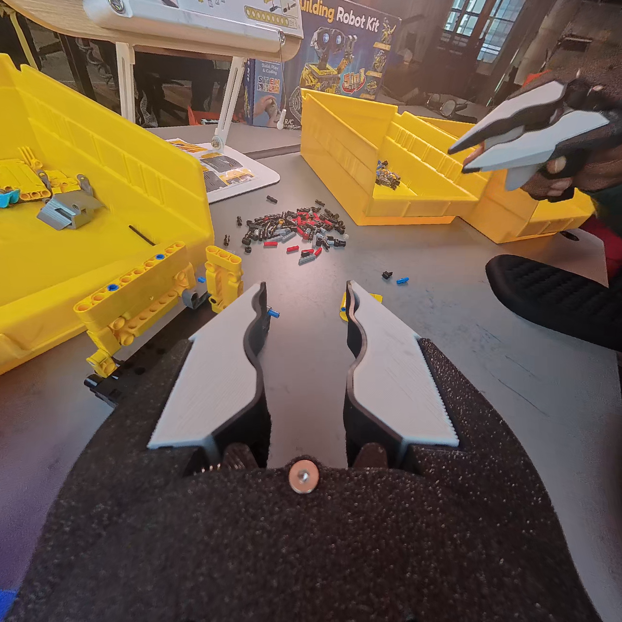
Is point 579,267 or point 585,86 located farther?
point 579,267

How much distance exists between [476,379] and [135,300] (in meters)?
0.275

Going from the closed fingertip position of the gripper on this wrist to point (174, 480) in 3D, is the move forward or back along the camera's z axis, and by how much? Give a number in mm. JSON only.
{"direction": "back", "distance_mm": 98}

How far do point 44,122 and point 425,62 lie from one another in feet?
5.779

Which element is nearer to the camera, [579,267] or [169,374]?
[169,374]

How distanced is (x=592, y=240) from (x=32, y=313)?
82.4 cm

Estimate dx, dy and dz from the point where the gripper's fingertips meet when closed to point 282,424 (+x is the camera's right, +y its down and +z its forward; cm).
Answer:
(-1.9, 9.2, 2.5)

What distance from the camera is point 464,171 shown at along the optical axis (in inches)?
9.49

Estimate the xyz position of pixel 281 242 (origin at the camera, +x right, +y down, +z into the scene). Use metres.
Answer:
(-0.036, -0.083, 0.318)

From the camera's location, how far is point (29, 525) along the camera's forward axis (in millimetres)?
125

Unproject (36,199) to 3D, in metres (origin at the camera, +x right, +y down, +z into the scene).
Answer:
(-0.286, -0.116, 0.272)

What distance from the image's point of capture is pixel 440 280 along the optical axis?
0.331 metres

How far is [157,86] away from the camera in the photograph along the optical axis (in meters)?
1.796

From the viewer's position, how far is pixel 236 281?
0.167m

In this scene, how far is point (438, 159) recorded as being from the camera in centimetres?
45.8

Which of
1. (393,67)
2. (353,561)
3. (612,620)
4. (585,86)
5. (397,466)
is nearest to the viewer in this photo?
(353,561)

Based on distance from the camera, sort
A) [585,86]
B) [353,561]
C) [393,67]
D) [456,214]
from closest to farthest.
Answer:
[353,561] → [585,86] → [456,214] → [393,67]

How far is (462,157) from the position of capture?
424 mm

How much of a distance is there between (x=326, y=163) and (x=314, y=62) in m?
0.306

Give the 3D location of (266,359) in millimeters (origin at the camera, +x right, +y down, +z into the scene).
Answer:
(-36, 39, 209)

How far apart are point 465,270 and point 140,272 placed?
37.4 cm

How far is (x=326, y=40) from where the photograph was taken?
0.532 meters

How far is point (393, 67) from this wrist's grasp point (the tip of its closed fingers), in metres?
0.975

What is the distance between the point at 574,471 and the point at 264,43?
1.682ft

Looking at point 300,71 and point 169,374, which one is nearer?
point 169,374

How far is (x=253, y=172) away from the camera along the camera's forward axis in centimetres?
42.2

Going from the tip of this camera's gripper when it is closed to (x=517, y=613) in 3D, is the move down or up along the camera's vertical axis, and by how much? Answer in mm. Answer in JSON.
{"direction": "down", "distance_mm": 58}
